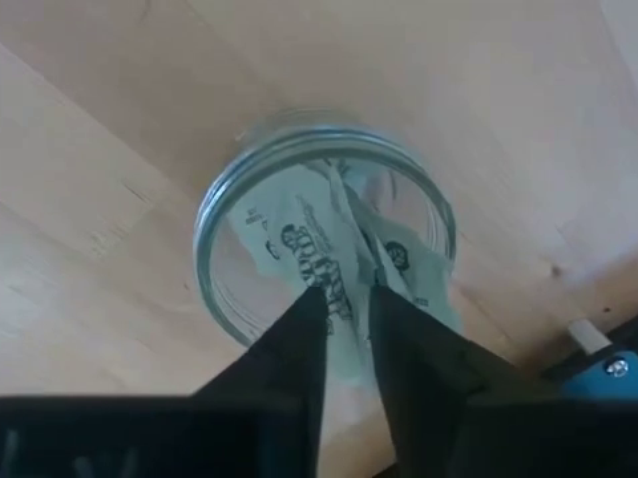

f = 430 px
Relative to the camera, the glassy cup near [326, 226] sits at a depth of 11 centimetres.
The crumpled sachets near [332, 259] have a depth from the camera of 11 centimetres.
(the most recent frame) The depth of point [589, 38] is 14 centimetres.
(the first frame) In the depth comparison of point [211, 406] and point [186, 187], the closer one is point [211, 406].
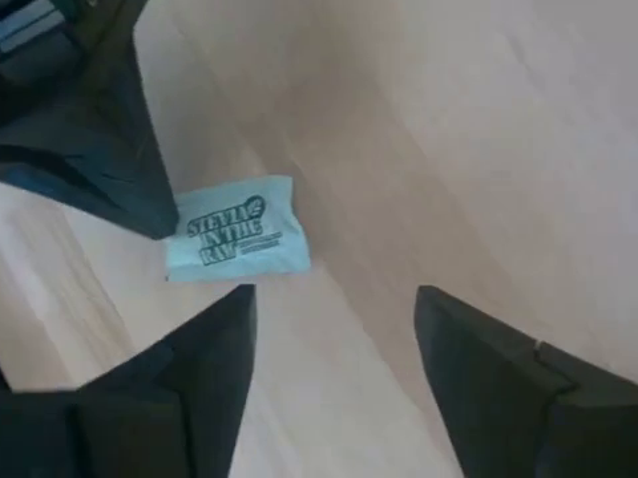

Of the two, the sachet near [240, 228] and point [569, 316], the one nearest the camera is point [569, 316].
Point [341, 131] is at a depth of 14 centimetres.
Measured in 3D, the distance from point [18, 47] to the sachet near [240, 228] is 8 centimetres.
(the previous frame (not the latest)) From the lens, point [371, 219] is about 11 centimetres away.
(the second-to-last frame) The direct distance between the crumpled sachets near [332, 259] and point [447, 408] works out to 5 centimetres.
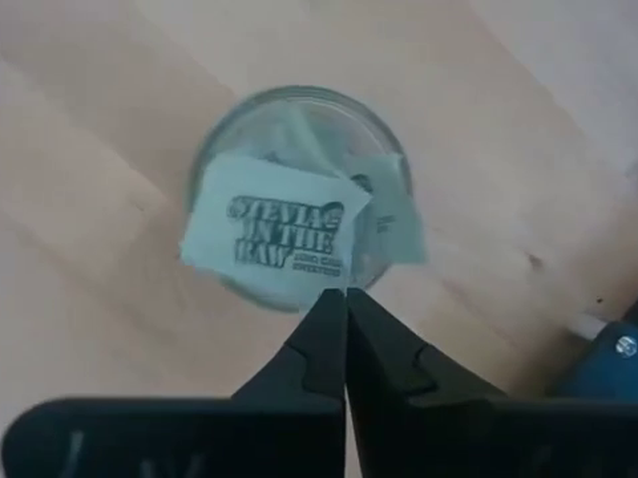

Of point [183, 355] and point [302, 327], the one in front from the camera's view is point [302, 327].
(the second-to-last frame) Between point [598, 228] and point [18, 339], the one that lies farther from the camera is point [18, 339].
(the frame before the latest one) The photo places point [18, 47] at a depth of 9 centimetres.
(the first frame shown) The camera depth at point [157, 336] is 18 centimetres.
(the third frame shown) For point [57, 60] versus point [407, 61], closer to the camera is point [57, 60].
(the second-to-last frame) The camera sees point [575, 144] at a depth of 12 centimetres.
